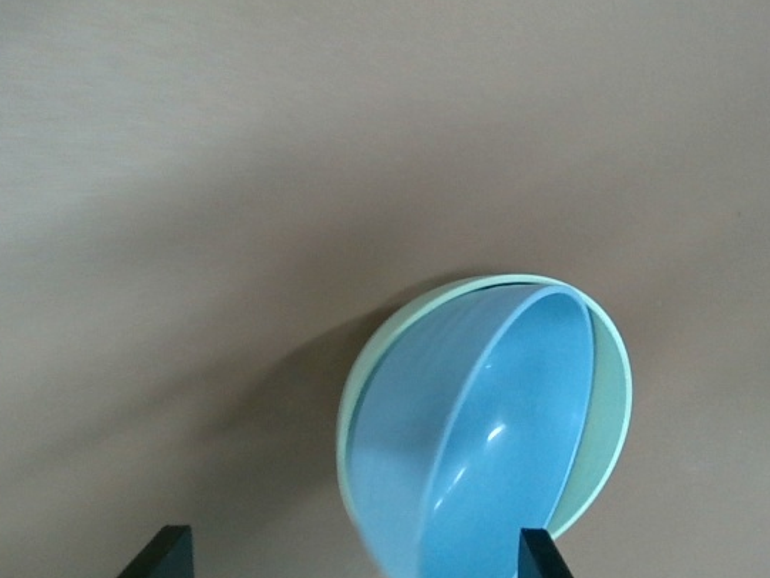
Operator: Find the green bowl and give the pixel.
Robot: (602, 439)
Operator: State the lateral offset of the blue bowl near (483, 461) with respect to the gripper tips.
Robot: Right by 5.5 centimeters
